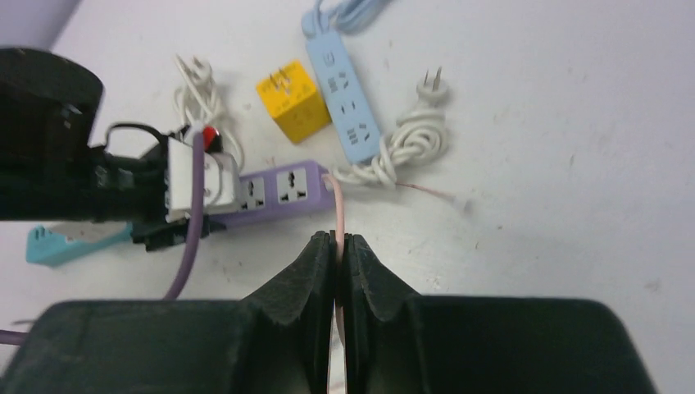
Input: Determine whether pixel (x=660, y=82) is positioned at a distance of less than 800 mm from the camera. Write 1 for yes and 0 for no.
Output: 1
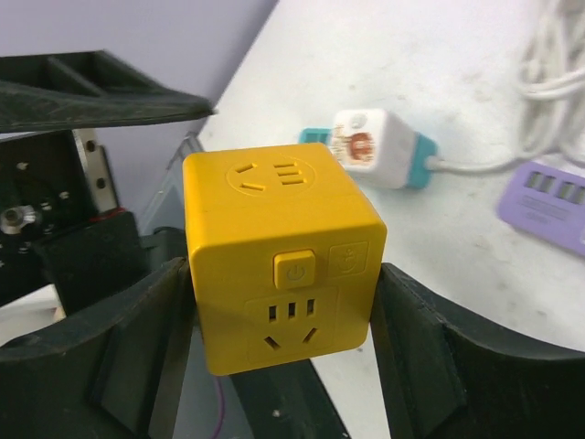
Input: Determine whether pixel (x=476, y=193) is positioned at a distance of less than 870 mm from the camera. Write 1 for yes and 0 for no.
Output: 1
